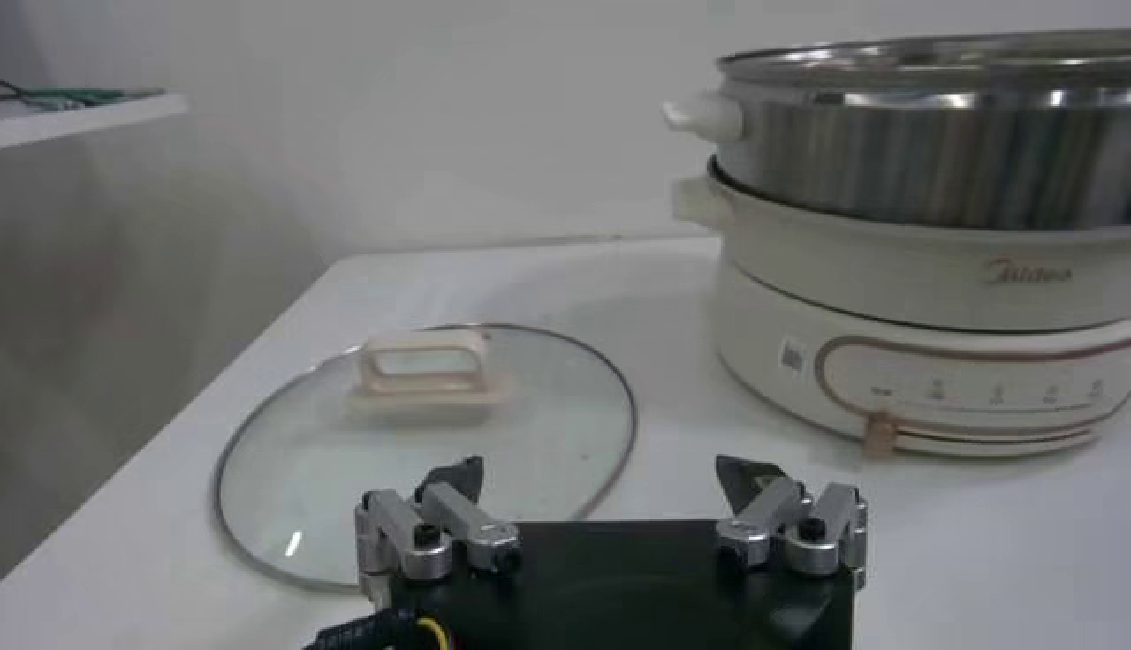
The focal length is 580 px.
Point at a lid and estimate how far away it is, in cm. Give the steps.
Position in the image: (504, 393)
Endpoints: (216, 511), (624, 381)
Apparent size = sqrt((624 - 216)^2 + (511 - 381)^2) = 428 px
True size: about 28.1 cm
Distance from the camera = focal length * true size / apparent size = 580 * 28.1 / 428 = 38.1 cm
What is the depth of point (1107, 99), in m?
0.24
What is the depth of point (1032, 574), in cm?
27.7
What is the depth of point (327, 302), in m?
0.62
